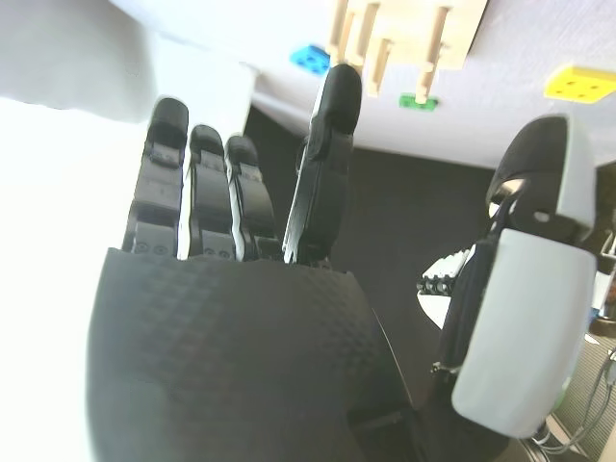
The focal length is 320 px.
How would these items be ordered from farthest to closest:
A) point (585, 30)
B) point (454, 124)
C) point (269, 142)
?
point (269, 142) → point (454, 124) → point (585, 30)

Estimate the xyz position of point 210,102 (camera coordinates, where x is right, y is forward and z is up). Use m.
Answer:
(-0.150, 0.443, 0.211)

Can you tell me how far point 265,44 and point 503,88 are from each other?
0.273 metres

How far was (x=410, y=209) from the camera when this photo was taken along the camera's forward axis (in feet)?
2.814

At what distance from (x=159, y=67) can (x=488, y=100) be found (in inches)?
17.06

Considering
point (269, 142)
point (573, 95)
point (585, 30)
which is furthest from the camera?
point (269, 142)

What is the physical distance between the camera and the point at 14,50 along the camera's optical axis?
29.0cm

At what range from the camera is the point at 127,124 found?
1.438 feet

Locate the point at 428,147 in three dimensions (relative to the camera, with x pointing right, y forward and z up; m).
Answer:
(0.248, 0.716, 0.238)

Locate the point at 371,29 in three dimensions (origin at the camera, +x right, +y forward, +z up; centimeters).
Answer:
(3.8, 22.8, 16.2)

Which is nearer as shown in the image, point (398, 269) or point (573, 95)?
point (573, 95)

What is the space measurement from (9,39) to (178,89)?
0.606ft

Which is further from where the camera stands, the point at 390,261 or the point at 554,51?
the point at 390,261

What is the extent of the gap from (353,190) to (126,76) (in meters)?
0.572

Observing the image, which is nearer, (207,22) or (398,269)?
(207,22)

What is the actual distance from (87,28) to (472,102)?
46.3 cm

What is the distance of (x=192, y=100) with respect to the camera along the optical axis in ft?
1.451

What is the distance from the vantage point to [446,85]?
37.4 cm

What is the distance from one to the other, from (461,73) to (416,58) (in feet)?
0.252

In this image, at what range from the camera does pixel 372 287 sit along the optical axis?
0.882 meters

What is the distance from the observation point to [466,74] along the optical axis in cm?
33.8

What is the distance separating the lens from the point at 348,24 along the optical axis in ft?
0.790

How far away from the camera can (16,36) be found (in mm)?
288
